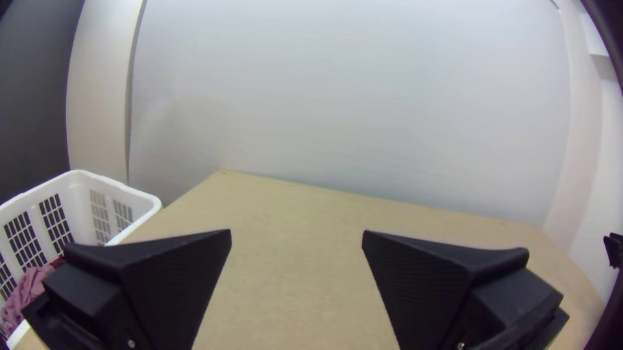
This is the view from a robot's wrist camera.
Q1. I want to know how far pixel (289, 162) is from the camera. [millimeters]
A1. 584

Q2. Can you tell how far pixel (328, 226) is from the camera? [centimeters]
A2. 35.3

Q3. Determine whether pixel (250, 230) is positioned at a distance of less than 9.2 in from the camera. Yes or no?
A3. No

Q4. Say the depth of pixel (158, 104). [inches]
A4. 21.9

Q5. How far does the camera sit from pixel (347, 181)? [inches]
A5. 23.1

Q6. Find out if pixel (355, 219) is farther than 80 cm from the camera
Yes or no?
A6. No

